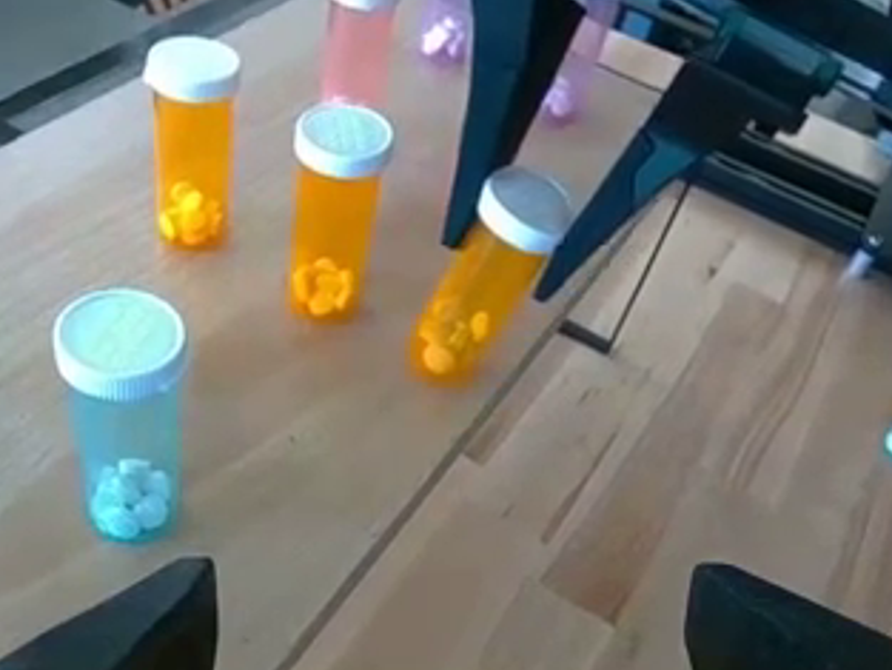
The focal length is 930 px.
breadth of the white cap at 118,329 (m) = 0.027
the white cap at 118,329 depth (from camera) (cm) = 19.1
